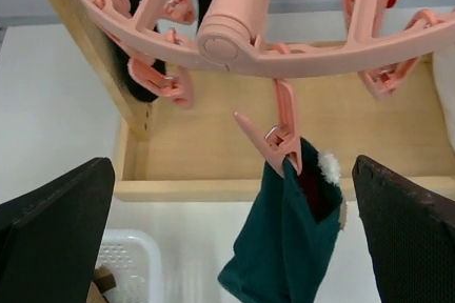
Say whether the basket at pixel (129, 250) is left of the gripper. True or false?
true
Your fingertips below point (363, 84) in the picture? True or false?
True.
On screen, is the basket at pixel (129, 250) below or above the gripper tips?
In the photo, the basket at pixel (129, 250) is below the gripper tips.
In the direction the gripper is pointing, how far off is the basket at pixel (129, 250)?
In the pointing direction, the distance still to close between the jaws and the basket at pixel (129, 250) is 10.6 centimeters.
